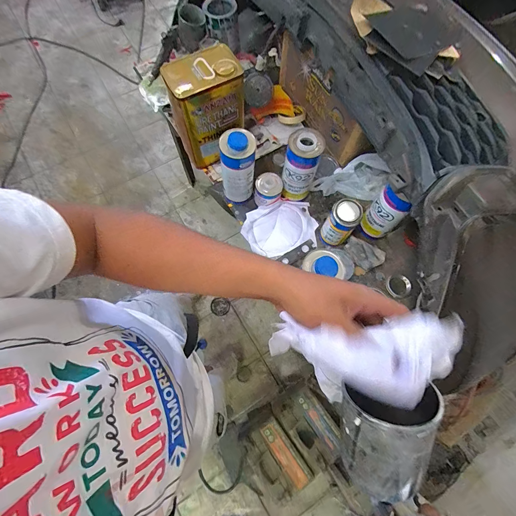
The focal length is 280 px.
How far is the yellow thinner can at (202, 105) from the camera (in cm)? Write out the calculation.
Endpoints: (187, 54), (218, 160)
True span ~ 28.9 cm
Span in pixels = sqrt((218 - 187)**2 + (160 - 54)**2) = 110 px
Distance = focal length * true span / span in pixels = 280 * 28.9 / 110 = 73.6 cm
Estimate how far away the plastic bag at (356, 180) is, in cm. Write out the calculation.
Endpoints: (323, 195), (385, 161)
True span ~ 20.2 cm
Span in pixels = sqrt((385 - 323)**2 + (195 - 161)**2) = 71 px
Distance = focal length * true span / span in pixels = 280 * 20.2 / 71 = 79.7 cm
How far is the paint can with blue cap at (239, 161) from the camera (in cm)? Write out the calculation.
Endpoints: (236, 127), (243, 203)
True span ~ 19.2 cm
Span in pixels = sqrt((243 - 236)**2 + (203 - 127)**2) = 76 px
Distance = focal length * true span / span in pixels = 280 * 19.2 / 76 = 70.7 cm
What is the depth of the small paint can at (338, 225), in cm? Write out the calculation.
Endpoints: (354, 199), (328, 245)
True span ~ 13.3 cm
Span in pixels = sqrt((354 - 328)**2 + (245 - 199)**2) = 53 px
Distance = focal length * true span / span in pixels = 280 * 13.3 / 53 = 70.3 cm
